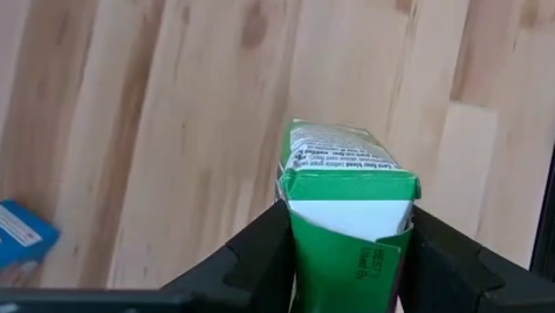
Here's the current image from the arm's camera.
Quick one: the green cereal box near <343, 243> or pixel <397, 104>, which is farther out from the camera? Answer: Pixel <397, 104>
Quick one: pixel <152, 140> or pixel <416, 211>, which is farther out from the camera? Answer: Pixel <152, 140>
what is distance between pixel <397, 104> and the green cereal box near <343, 243> Answer: Roughly 22.4 cm
depth of pixel <363, 114> Answer: Roughly 28.2 cm
Compute the norm of the vector from pixel <416, 211> to pixel <363, 114>. Answer: Roughly 19.7 cm
Say the depth of pixel <389, 59>. Answer: Roughly 28.0 cm
Between pixel <165, 90> and pixel <389, 59>, what's the distance? Answer: Roughly 16.7 cm
Tell me the distance from the viewpoint to pixel <305, 111>. Answer: Roughly 28.1 cm
